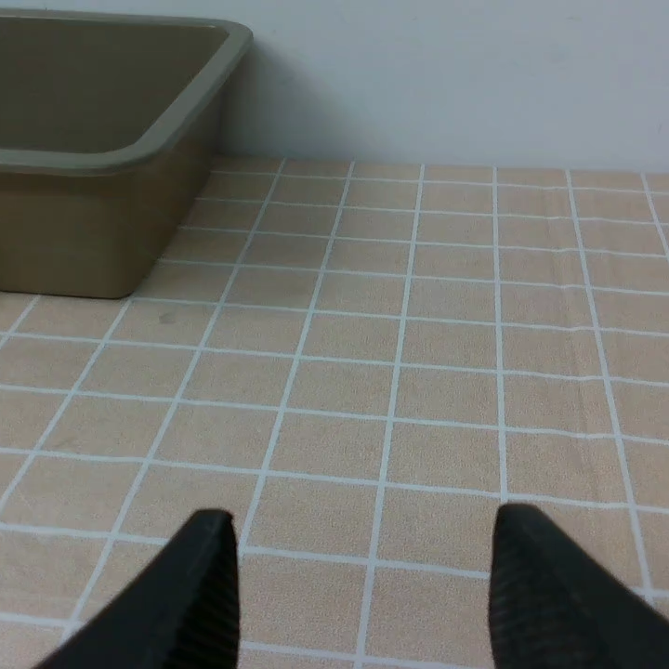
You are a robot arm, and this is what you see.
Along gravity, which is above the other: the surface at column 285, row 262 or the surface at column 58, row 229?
the surface at column 58, row 229

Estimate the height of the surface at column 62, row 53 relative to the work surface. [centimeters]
about 7.4 cm

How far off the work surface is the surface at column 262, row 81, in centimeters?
about 5.2 cm

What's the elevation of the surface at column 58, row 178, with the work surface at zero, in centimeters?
about 8.1 cm

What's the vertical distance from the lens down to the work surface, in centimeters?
about 24.0 cm

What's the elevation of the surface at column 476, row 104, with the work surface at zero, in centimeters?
about 4.2 cm

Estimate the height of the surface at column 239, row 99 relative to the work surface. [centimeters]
about 3.8 cm

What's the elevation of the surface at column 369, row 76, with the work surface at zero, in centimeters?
about 5.8 cm

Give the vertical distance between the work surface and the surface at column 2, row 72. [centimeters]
about 6.1 cm

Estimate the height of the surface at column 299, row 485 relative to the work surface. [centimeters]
about 0.0 cm

